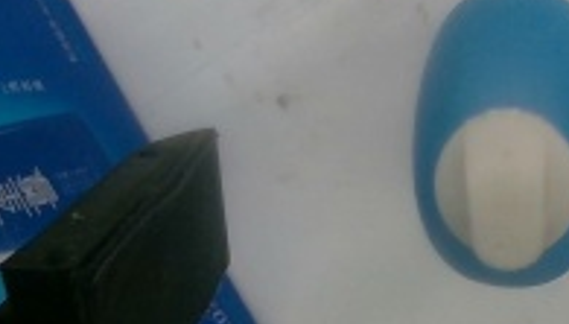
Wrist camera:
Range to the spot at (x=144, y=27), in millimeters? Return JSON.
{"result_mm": 373}
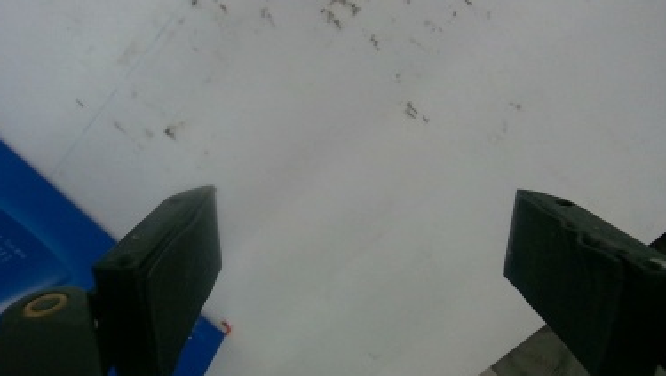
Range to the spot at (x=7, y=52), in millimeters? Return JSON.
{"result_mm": 223}
